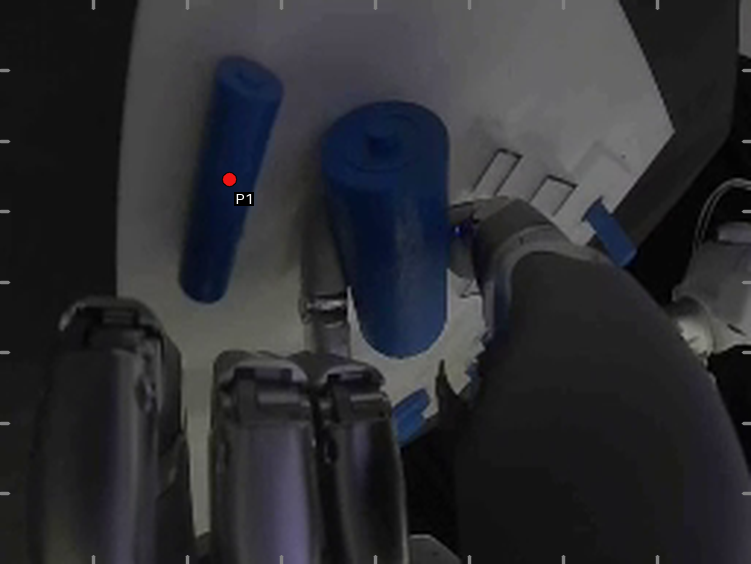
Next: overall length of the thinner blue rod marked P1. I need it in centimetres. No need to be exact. 5 cm.
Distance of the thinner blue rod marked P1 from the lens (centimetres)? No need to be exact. 8 cm.
